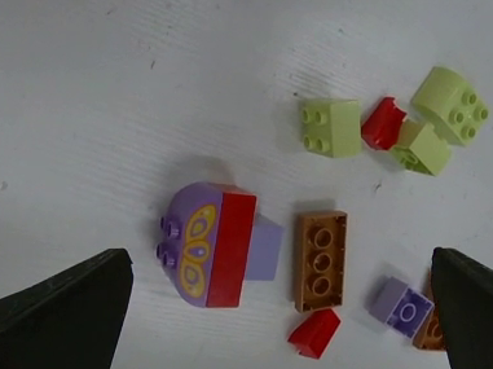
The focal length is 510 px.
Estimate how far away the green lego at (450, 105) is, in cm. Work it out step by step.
Physical span ~ 4.9 cm
Edges: (426, 80), (476, 131)
Span in pixels = sqrt((476 - 426)**2 + (131 - 80)**2) = 71 px
Distance from the camera = focal length * physical span / span in pixels = 510 * 4.9 / 71 = 35.2 cm
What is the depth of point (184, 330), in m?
0.303
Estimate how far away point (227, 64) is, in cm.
28.1
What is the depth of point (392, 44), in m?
0.327
